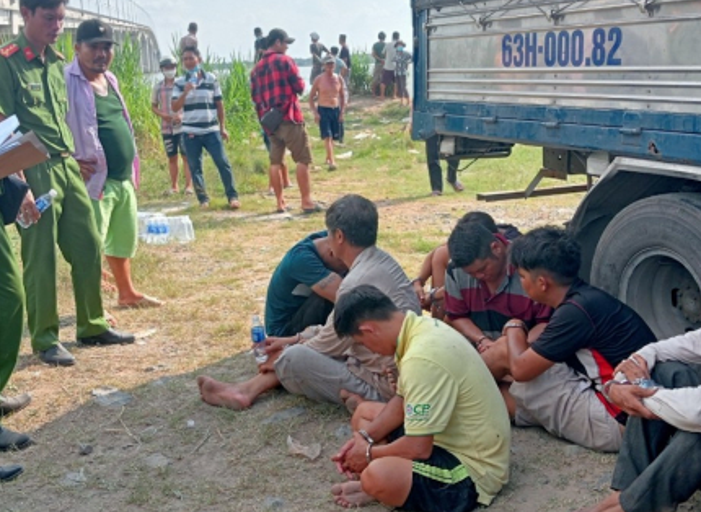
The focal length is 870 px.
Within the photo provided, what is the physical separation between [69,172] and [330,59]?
346 inches

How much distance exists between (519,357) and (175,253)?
489 centimetres

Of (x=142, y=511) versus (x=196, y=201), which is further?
(x=196, y=201)

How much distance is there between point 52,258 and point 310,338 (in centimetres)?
167

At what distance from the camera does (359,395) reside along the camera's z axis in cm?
408

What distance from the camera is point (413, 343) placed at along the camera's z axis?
10.3ft

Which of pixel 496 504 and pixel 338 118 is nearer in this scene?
pixel 496 504

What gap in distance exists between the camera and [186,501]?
11.5 ft

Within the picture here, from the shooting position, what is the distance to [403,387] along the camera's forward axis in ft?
10.3

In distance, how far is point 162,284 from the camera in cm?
674

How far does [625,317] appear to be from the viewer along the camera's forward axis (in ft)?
11.4

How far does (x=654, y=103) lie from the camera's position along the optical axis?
3.91 m

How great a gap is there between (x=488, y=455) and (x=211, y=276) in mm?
4237

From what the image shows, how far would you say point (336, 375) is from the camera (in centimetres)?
413

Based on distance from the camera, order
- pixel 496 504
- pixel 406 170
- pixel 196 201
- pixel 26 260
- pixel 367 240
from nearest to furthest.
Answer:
pixel 496 504 → pixel 367 240 → pixel 26 260 → pixel 196 201 → pixel 406 170

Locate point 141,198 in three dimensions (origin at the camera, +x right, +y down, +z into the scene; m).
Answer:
(-2.65, -0.73, 10.85)

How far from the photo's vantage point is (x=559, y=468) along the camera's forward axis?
3.58m

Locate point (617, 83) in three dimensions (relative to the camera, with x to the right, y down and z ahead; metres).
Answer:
(1.25, -0.81, 4.11)

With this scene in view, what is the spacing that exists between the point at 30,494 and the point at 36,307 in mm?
1587

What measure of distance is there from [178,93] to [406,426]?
295 inches

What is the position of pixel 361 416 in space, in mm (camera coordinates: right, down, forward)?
(42, 656, 3595)

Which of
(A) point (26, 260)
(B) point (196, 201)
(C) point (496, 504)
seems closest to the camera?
(C) point (496, 504)

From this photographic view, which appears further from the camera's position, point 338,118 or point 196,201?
point 338,118
